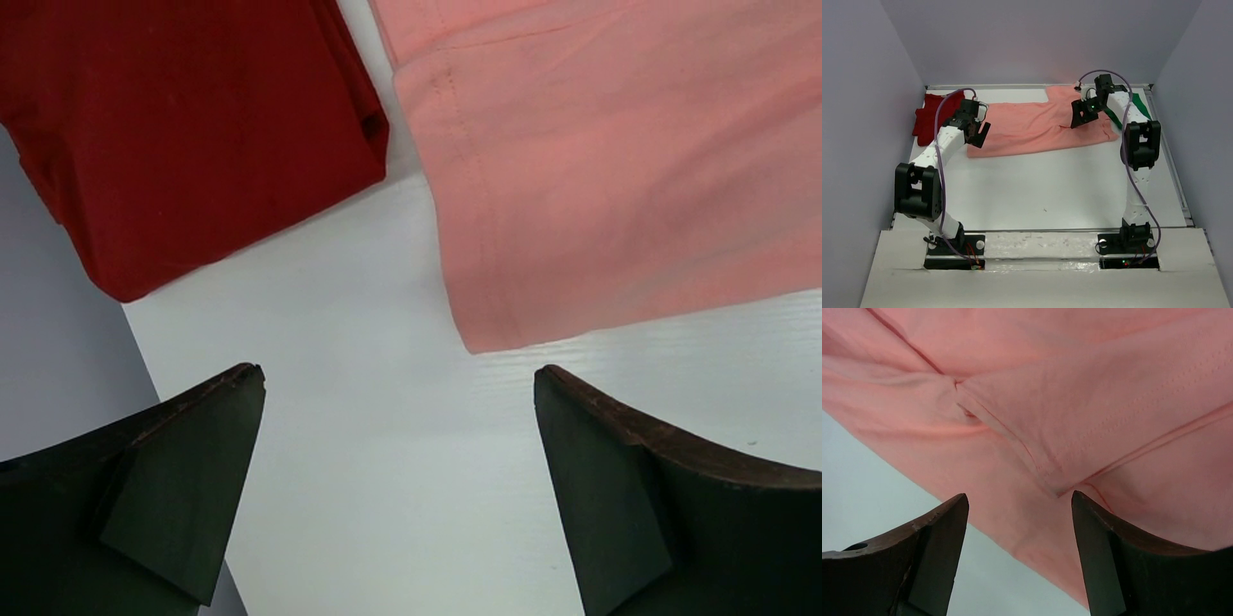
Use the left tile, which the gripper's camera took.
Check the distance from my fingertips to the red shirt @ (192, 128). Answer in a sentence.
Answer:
The distance separating the red shirt @ (192, 128) from the fingertips is 17.1 cm.
